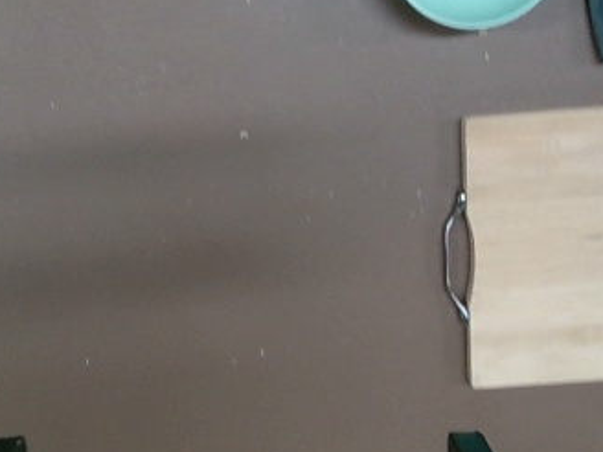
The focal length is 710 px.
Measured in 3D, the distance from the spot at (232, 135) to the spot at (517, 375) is 32.3 cm.
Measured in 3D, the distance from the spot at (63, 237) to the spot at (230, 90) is 19.2 cm.
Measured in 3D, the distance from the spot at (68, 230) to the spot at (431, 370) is 33.8 cm.
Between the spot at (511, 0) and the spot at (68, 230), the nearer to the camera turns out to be the spot at (511, 0).
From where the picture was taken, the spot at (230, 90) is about 57.3 cm away.
